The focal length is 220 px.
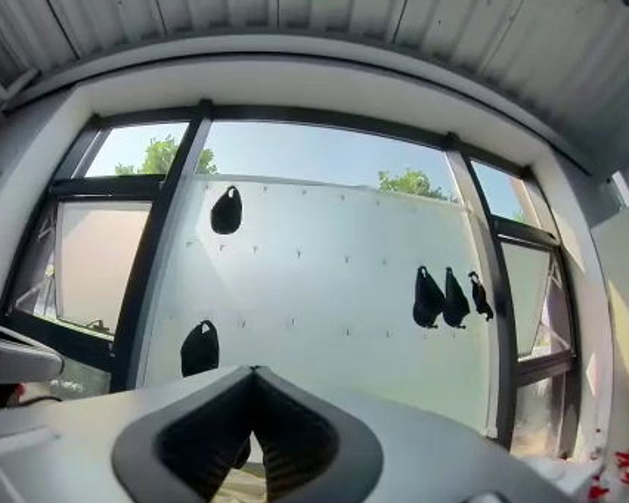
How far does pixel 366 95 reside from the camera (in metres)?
1.23

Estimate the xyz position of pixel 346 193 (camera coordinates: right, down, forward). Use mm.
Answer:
(166, -291, 1149)

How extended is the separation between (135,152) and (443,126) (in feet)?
6.71

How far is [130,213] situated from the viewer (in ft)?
3.02

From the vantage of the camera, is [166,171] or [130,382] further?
[166,171]

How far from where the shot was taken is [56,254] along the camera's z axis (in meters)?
0.78

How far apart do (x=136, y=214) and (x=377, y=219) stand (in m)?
1.25

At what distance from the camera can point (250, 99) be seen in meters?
1.21

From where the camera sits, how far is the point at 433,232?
116.8 cm

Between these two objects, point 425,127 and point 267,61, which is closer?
point 267,61

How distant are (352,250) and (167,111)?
4.834ft

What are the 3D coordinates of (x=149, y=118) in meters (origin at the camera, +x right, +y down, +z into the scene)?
(-1.056, -0.935, 1.119)

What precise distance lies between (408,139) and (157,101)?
5.532ft

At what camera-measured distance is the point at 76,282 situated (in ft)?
2.52

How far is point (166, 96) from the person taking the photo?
1.07 meters

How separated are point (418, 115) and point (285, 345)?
1.58 meters

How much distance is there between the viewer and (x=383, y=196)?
3.904ft

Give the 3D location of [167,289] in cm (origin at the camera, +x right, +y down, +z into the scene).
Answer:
(-60.9, 16.3, 79.4)

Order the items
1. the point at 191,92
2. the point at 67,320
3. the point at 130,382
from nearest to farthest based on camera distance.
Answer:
the point at 130,382, the point at 67,320, the point at 191,92

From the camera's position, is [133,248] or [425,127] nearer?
[133,248]

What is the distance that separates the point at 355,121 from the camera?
4.474 ft

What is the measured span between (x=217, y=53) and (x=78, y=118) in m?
1.08

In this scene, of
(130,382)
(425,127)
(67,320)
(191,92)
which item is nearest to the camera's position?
(130,382)
